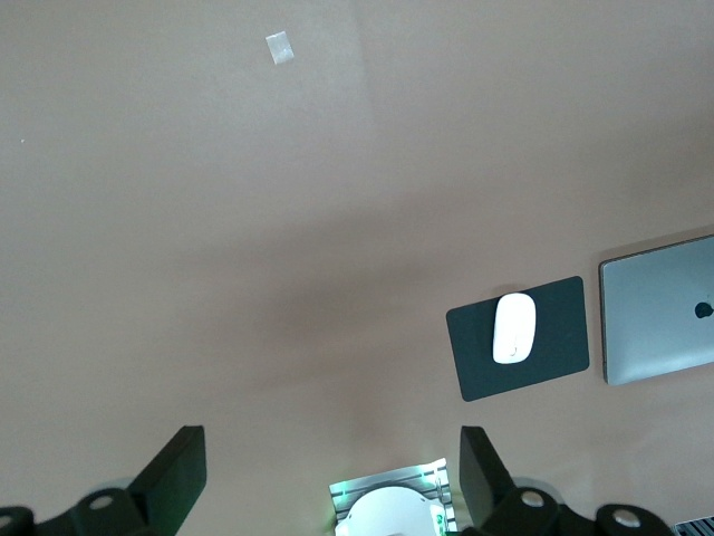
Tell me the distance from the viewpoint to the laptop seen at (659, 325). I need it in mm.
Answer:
It's 651 mm away.
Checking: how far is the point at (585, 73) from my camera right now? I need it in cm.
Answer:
The depth is 53.3 cm.
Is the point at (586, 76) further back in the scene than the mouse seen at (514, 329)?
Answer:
Nope.
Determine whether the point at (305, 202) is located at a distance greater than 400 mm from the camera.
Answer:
Yep.
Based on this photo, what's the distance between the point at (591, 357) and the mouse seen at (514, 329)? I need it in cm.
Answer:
About 15.4 cm, straight-line.
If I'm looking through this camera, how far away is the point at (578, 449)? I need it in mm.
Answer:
728 mm, roughly.
